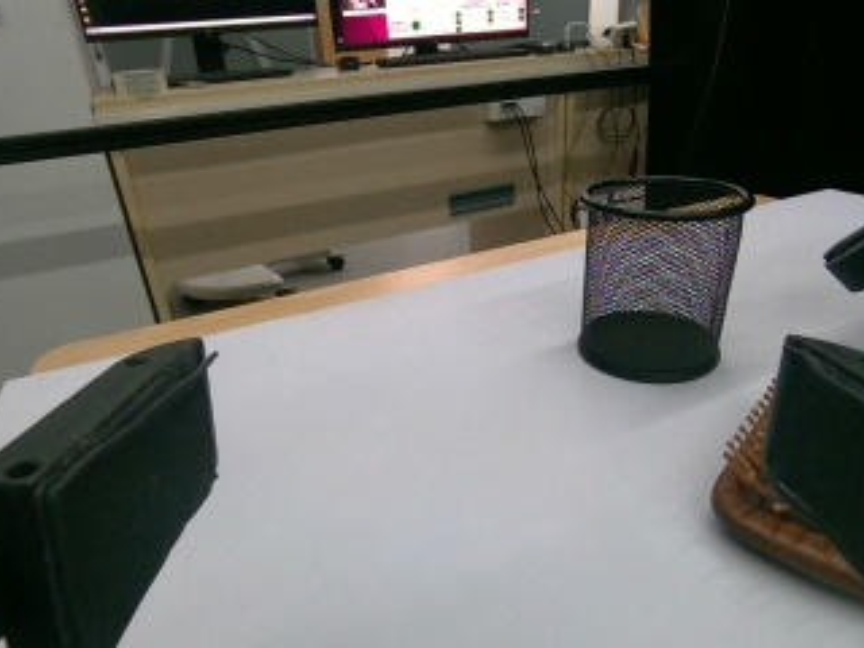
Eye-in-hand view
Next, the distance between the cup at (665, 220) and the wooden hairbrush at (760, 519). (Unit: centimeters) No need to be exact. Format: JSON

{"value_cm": 14}

